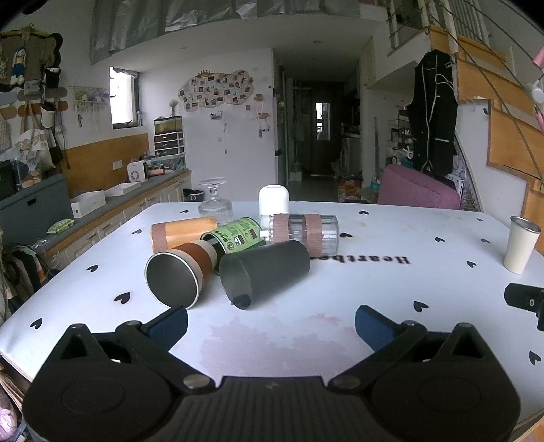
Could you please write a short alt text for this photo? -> A black robot gripper faces a white table with several cylindrical objects and a glass on it, in a cluttered room.
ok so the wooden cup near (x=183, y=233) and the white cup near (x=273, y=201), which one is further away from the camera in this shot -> The white cup
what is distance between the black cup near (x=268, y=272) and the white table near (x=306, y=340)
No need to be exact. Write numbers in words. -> Four inches
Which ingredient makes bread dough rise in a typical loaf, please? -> Yeast
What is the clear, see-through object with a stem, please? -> A stemmed glass
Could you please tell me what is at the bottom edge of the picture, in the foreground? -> A black robot gripper
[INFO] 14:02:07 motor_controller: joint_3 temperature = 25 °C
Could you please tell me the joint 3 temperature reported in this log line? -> The reported temperature of joint 3 is 25 °C.
